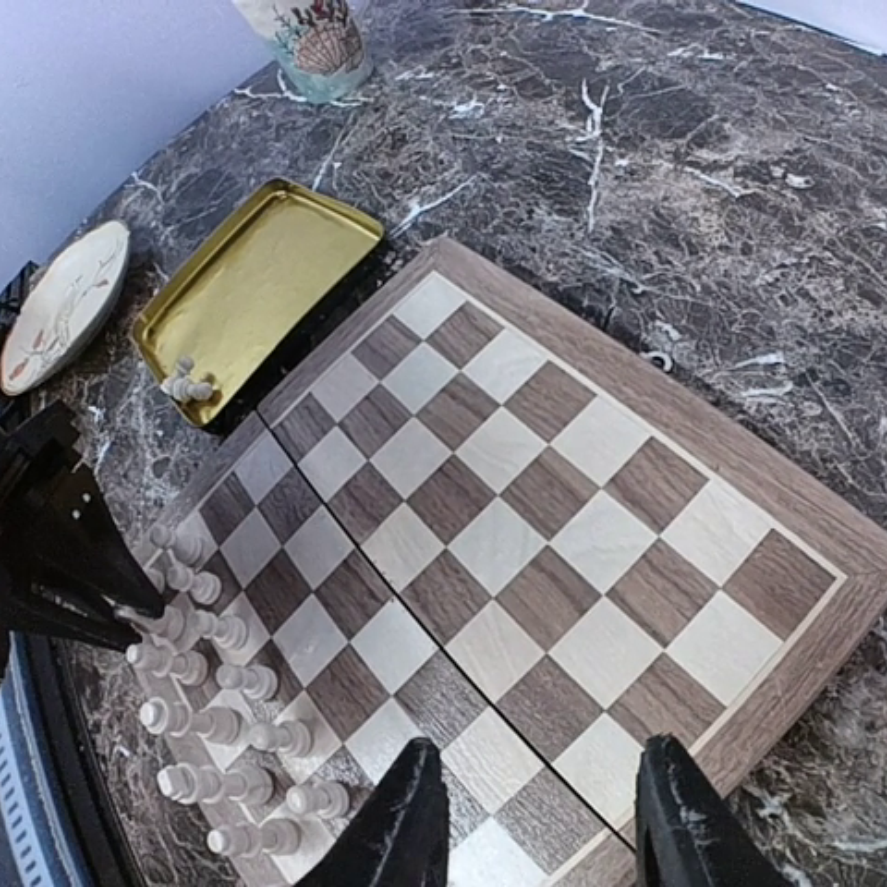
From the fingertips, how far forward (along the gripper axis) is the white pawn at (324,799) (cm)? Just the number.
7
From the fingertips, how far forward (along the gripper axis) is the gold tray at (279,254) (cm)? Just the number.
38
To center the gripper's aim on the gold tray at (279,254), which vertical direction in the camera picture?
up
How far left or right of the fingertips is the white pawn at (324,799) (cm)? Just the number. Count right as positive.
-8
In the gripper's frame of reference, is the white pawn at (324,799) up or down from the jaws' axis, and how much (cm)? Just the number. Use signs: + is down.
+12
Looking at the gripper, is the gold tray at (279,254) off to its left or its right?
left
